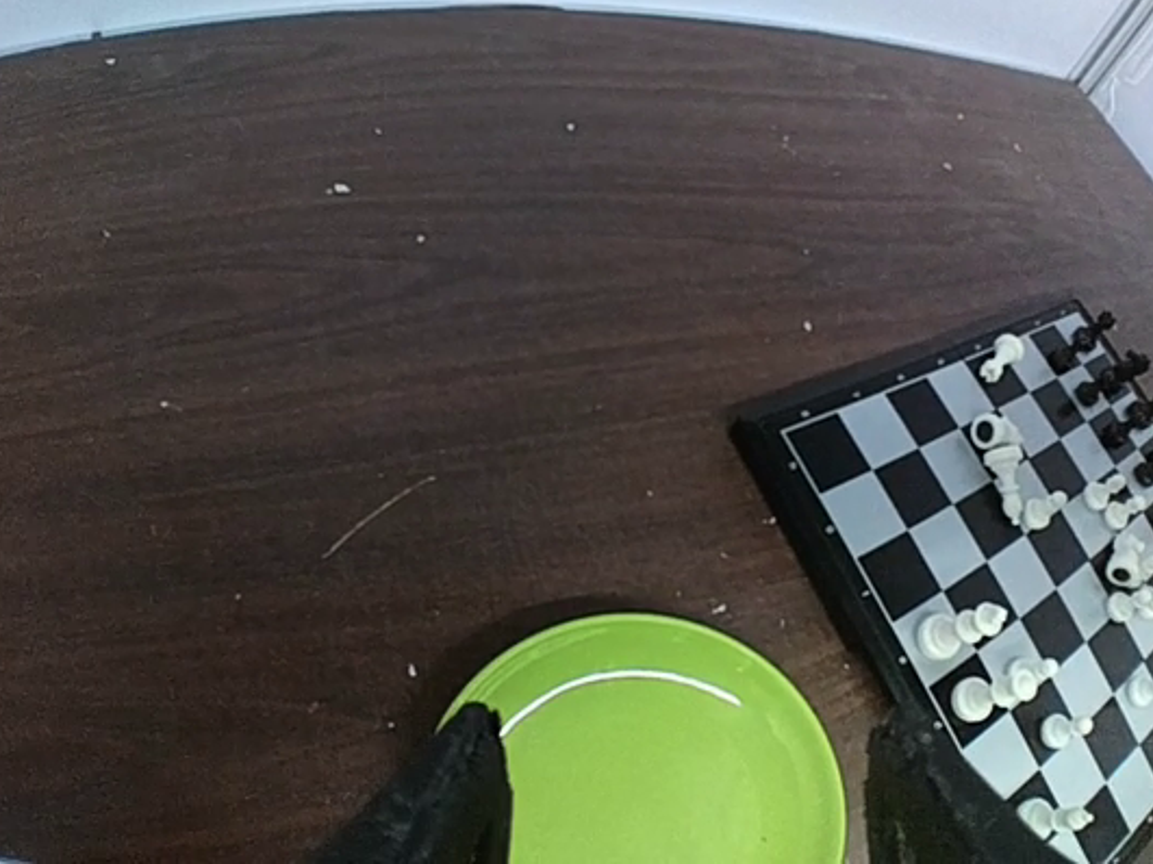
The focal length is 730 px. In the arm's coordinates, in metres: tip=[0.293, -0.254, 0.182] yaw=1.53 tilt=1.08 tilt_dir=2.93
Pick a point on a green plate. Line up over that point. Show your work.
Green plate: at (665, 745)
Going straight down, the gripper lands at: (546, 785)
Gap right in the picture ≈ 0.042 m
Gap up in the picture ≈ 0.018 m
Picture right, in the arm's axes = (cos(yaw), sin(yaw)) = (cos(1.53), sin(1.53)) = (0.041, 0.999)
Picture up, in the arm's axes = (-sin(yaw), cos(yaw)) = (-0.999, 0.041)
Move = gap right × picture right + gap up × picture up = 0.042 × (0.041, 0.999) + 0.018 × (-0.999, 0.041) = (-0.016, 0.043) m
Goal = tip + move = (0.293, -0.254) + (-0.016, 0.043) = (0.277, -0.211) m
Distance to move = √((-0.016)² + 0.043²) = 0.046 m
Lined up before the move (within 0.02 m)? 0.046 ≥ 0.02, so no
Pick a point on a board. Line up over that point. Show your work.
Board: at (863, 461)
Going straight down, the gripper lands at: (546, 785)
Gap right in the picture ≈ 0.127 m
Gap up in the picture ≈ 0.141 m
Picture right, in the arm's axes = (cos(yaw), sin(yaw)) = (cos(1.53), sin(1.53)) = (0.041, 0.999)
Picture up, in the arm's axes = (-sin(yaw), cos(yaw)) = (-0.999, 0.041)
Move = gap right × picture right + gap up × picture up = 0.127 × (0.041, 0.999) + 0.141 × (-0.999, 0.041) = (-0.136, 0.133) m
Goal = tip + move = (0.293, -0.254) + (-0.136, 0.133) = (0.157, -0.121) m
Distance to move = √((-0.136)² + 0.133²) = 0.190 m
Lined up before the move (within 0.02 m)? 0.190 ≥ 0.02, so no
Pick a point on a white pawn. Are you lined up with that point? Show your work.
White pawn: at (1006, 344)
Going straight down, the gripper lands at: (546, 785)
Gap right in the picture ≈ 0.222 m
Gap up in the picture ≈ 0.217 m
Picture right, in the arm's axes = (cos(yaw), sin(yaw)) = (cos(1.53), sin(1.53)) = (0.041, 0.999)
Picture up, in the arm's axes = (-sin(yaw), cos(yaw)) = (-0.999, 0.041)
Move = gap right × picture right + gap up × picture up = 0.222 × (0.041, 0.999) + 0.217 × (-0.999, 0.041) = (-0.208, 0.231) m
Goal = tip + move = (0.293, -0.254) + (-0.208, 0.231) = (0.085, -0.023) m
Distance to move = √((-0.208)² + 0.231²) = 0.311 m
Lined up (within 0.02 m)? 0.311 ≥ 0.02, so no
